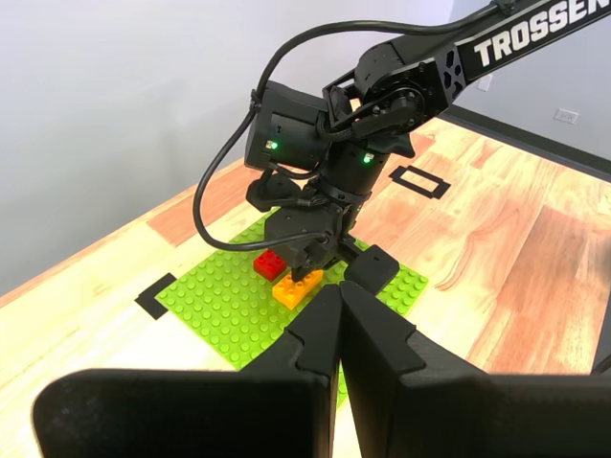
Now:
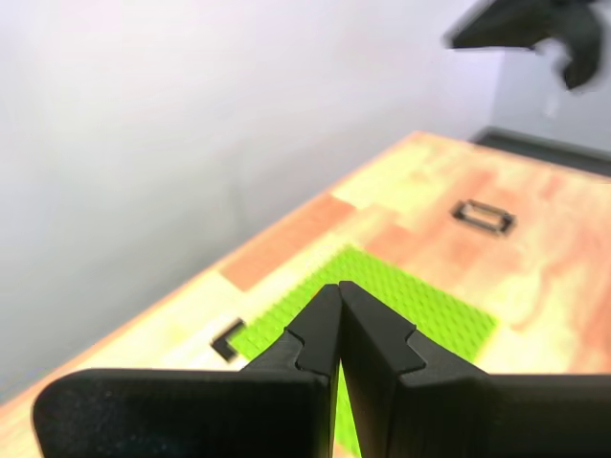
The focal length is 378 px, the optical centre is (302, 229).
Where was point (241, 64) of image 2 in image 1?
out of view
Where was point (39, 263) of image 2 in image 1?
out of view
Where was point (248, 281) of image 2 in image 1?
[180, 234]
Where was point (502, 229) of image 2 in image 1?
[436, 195]
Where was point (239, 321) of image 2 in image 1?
[169, 276]
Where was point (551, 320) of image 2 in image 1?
[472, 281]
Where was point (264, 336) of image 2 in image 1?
[195, 292]
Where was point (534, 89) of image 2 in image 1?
hidden
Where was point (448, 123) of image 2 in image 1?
hidden
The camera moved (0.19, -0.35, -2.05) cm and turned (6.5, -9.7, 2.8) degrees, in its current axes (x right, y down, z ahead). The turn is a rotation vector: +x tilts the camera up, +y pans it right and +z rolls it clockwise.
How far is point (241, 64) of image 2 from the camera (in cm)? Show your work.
In image 1: out of view, so can't triangulate
Estimated depth ≈ 110.0 cm
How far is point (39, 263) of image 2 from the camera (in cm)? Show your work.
In image 1: out of view, so can't triangulate
Estimated depth ≈ 89.2 cm
